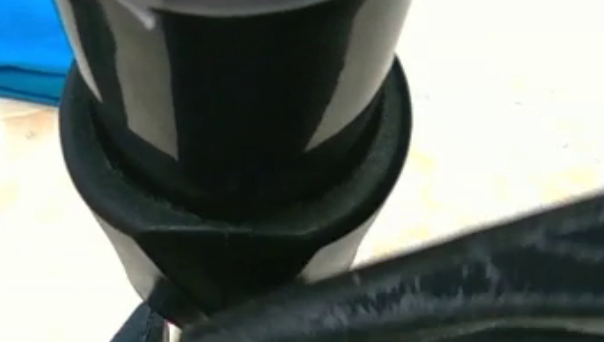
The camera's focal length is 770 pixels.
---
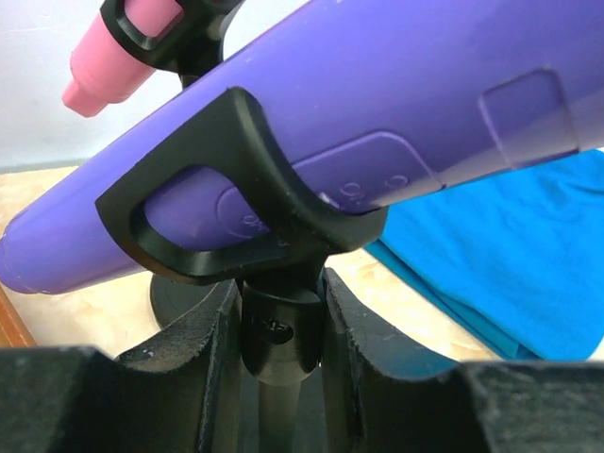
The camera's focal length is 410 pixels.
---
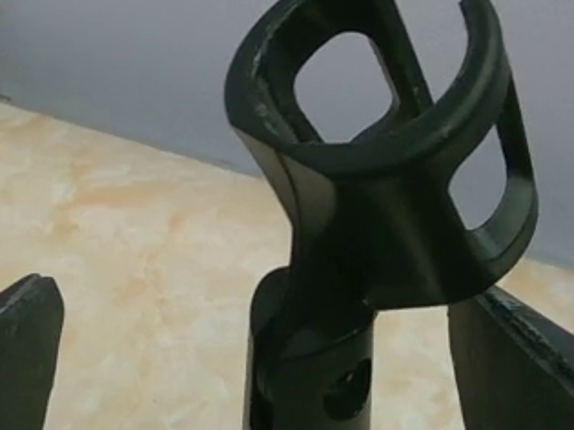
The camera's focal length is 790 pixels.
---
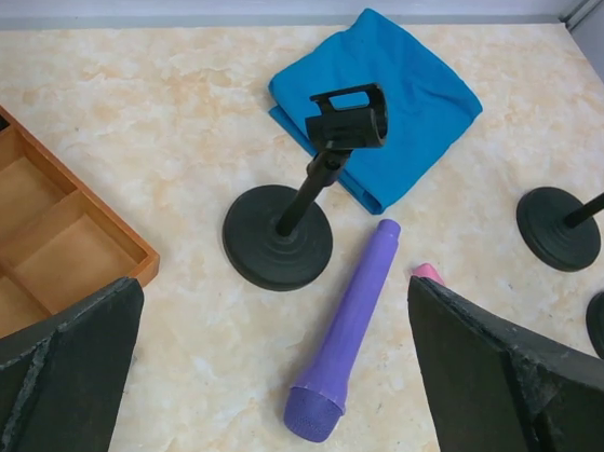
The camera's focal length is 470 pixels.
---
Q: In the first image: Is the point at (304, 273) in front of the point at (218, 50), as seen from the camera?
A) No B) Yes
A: A) No
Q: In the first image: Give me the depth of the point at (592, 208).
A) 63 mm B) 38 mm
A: A) 63 mm
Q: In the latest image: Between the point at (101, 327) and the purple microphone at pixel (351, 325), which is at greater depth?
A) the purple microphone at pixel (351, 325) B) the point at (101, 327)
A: A) the purple microphone at pixel (351, 325)
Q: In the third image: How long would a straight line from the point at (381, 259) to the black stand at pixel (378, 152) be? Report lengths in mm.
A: 19 mm
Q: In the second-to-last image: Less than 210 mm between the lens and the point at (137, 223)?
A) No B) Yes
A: A) No
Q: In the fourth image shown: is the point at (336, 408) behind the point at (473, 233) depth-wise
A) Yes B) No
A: B) No
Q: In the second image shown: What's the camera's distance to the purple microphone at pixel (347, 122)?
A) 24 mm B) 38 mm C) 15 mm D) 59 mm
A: D) 59 mm
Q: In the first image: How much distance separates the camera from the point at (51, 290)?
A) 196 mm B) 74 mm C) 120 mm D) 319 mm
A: D) 319 mm
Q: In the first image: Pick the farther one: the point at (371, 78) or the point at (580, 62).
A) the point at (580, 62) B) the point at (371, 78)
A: A) the point at (580, 62)
